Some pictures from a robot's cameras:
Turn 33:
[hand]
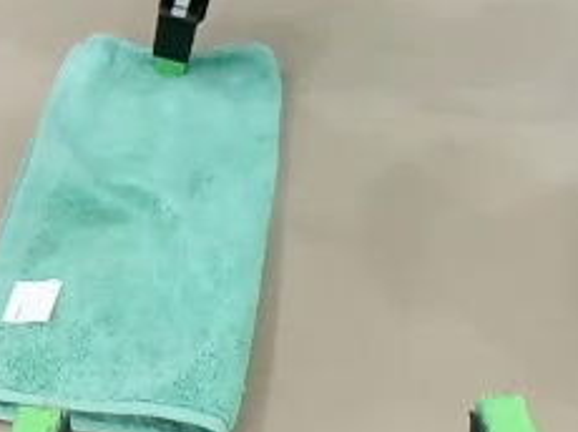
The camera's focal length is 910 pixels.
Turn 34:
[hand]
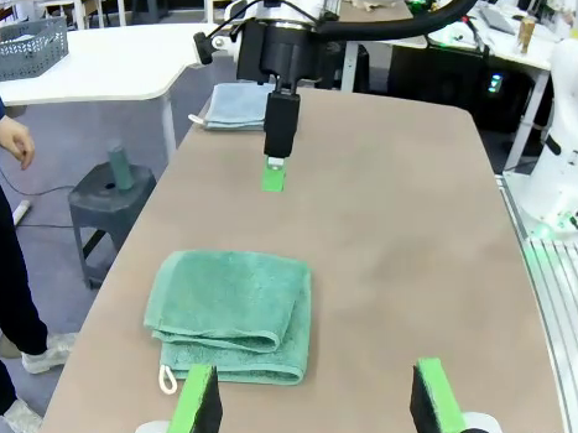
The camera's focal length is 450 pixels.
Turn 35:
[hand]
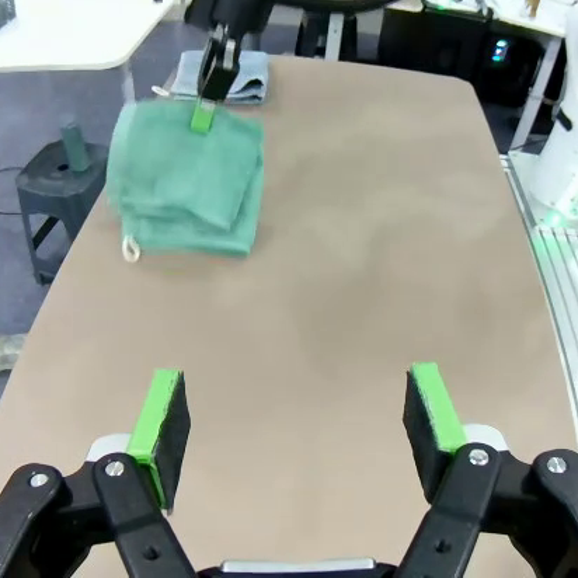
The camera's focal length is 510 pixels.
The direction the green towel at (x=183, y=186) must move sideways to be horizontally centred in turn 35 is right.
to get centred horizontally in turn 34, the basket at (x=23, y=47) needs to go right.
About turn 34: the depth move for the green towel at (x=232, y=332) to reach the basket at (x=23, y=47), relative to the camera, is farther
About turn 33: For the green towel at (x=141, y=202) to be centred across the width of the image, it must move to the right.
